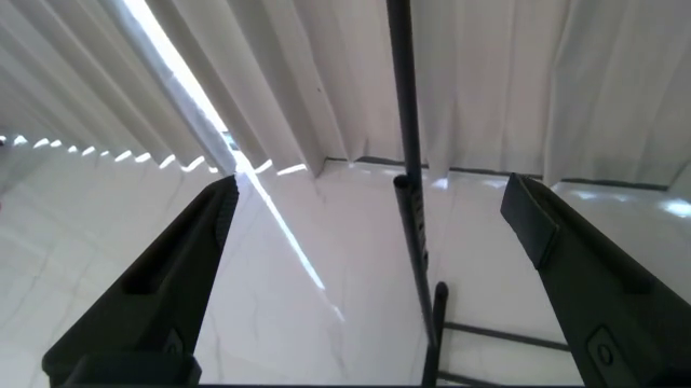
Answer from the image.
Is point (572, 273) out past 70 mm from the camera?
yes
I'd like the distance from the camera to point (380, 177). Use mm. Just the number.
1491
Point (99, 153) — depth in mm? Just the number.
2105
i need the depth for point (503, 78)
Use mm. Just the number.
1065
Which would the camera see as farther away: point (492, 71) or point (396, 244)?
point (396, 244)
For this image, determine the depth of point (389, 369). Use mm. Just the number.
1014
